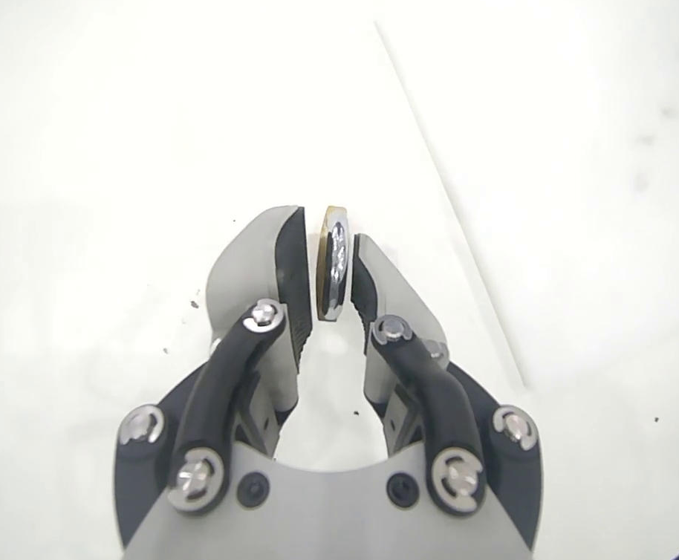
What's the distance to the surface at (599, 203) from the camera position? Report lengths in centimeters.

17.1 cm or so.

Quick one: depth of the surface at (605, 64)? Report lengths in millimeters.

That's 165 mm.

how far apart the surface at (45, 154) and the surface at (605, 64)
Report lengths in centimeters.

Close to 28.1 cm.

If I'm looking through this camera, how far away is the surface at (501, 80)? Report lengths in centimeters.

16.3 cm.

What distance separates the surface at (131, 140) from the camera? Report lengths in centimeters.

It's roughly 15.8 cm from the lens.

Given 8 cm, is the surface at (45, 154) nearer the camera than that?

No.

